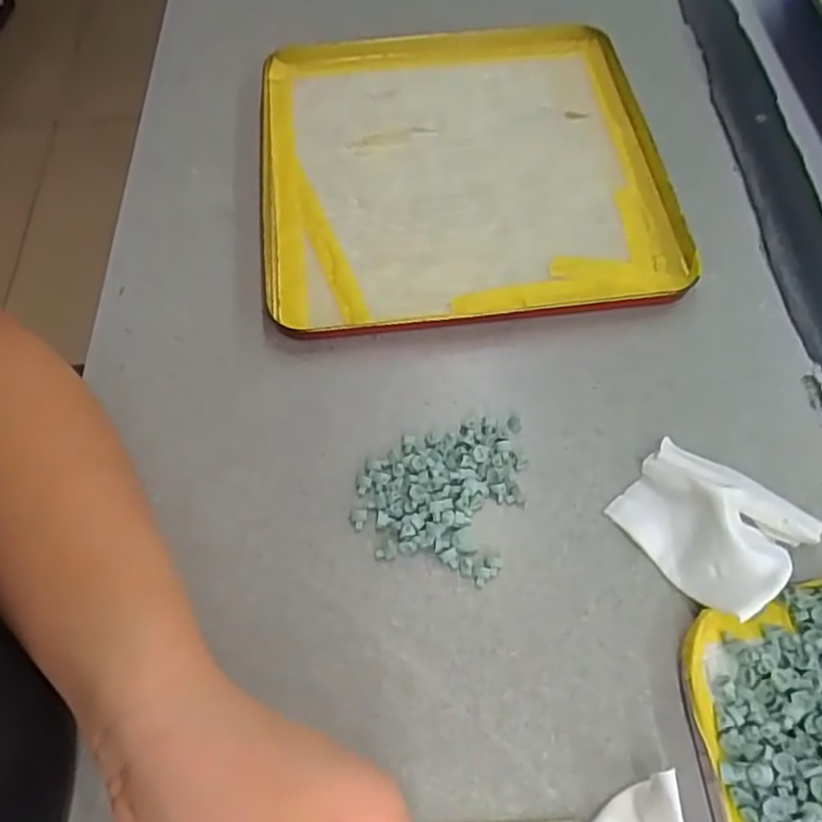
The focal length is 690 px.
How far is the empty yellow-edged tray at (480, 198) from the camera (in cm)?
42.5
